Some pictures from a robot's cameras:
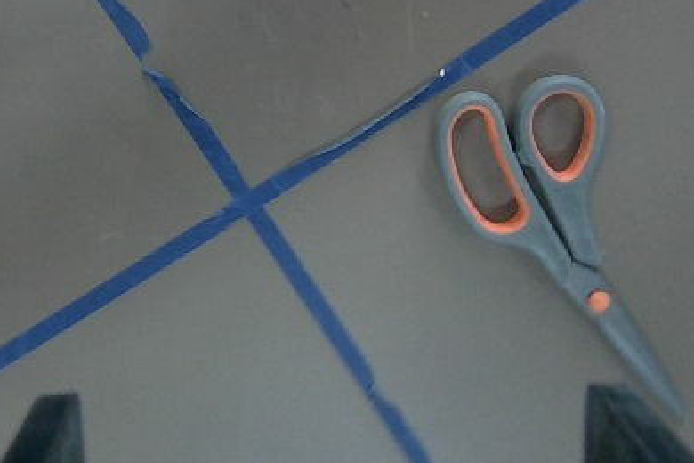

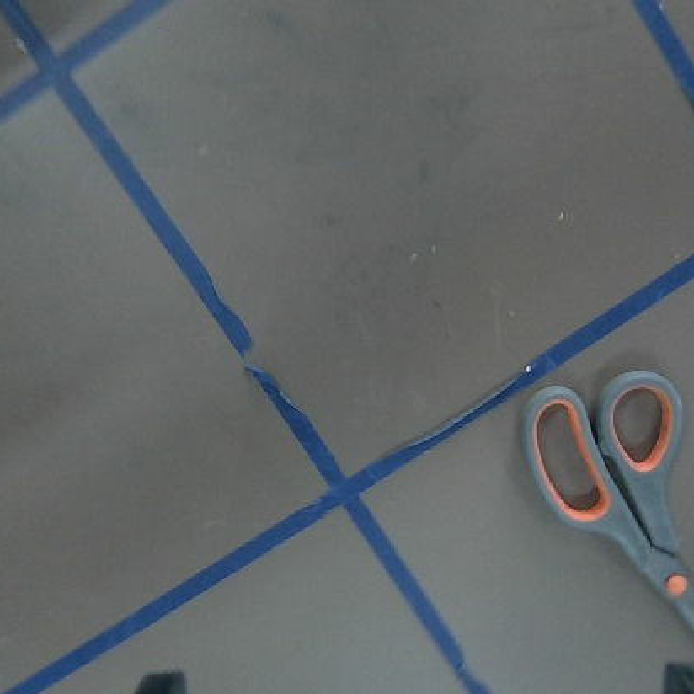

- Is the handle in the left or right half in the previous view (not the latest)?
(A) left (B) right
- (B)
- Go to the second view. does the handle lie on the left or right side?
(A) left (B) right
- (B)
